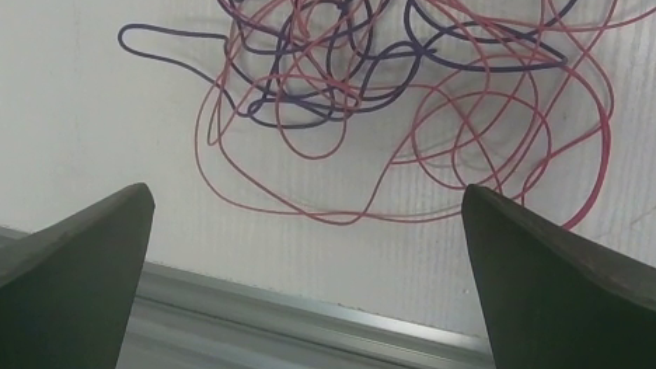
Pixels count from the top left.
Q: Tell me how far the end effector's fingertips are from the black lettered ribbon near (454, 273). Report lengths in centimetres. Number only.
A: can't see any black lettered ribbon
